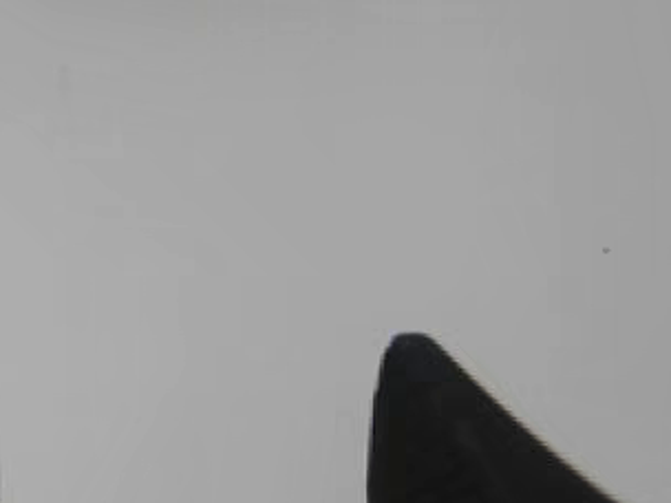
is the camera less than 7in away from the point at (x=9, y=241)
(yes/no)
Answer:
no
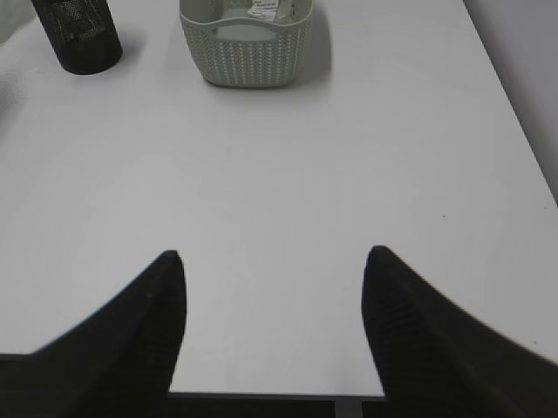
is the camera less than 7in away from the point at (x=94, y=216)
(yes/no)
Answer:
no
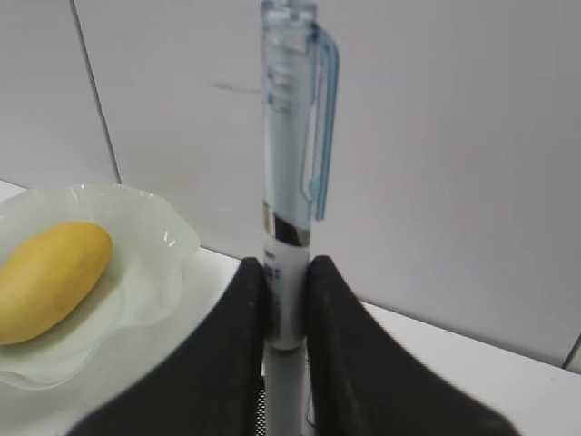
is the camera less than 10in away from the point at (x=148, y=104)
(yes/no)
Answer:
no
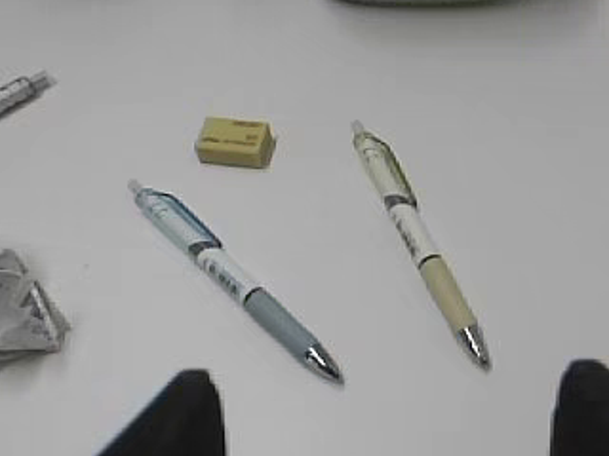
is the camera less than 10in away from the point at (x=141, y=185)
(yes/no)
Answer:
no
